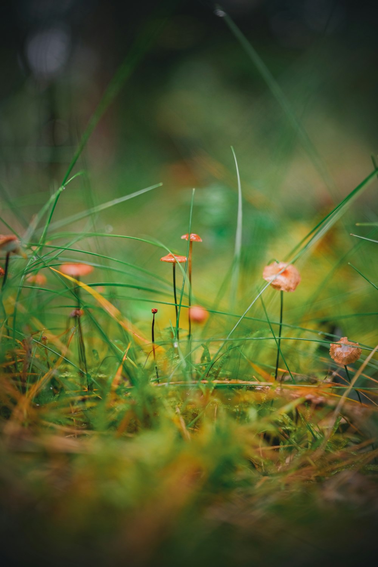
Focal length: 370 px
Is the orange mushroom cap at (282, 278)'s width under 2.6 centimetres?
yes

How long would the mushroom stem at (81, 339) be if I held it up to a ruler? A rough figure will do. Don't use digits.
four centimetres

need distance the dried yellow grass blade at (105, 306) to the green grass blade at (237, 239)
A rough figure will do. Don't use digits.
five centimetres

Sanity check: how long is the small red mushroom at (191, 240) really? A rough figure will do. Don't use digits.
four centimetres

